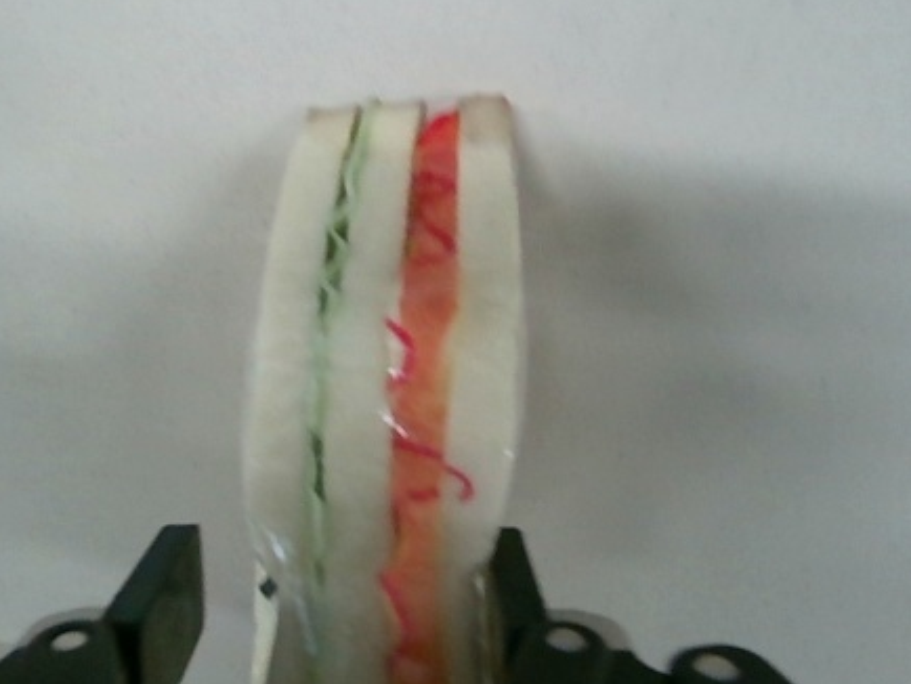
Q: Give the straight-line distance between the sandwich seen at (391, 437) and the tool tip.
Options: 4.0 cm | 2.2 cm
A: 4.0 cm
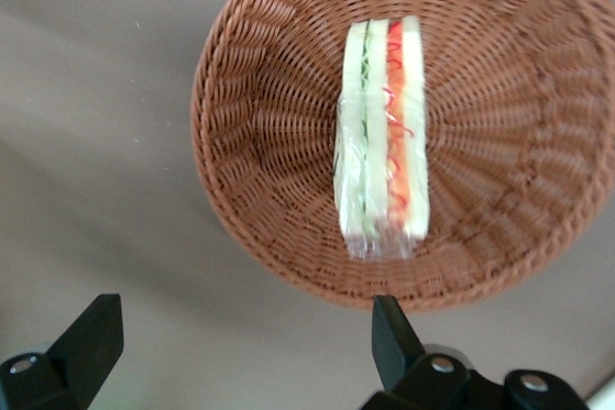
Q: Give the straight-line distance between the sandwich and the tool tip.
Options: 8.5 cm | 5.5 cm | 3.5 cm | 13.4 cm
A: 13.4 cm
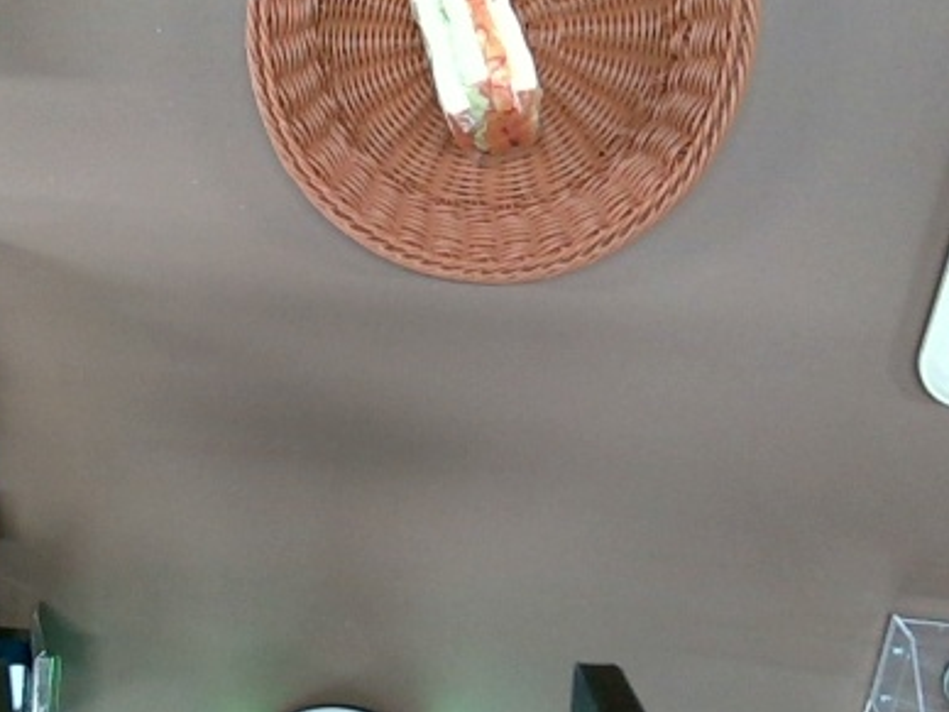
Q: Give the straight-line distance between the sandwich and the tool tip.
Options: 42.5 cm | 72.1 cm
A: 42.5 cm
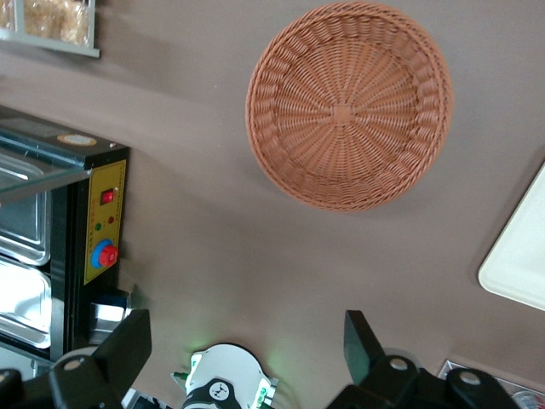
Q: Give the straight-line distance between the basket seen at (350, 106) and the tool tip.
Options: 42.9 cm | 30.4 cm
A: 42.9 cm
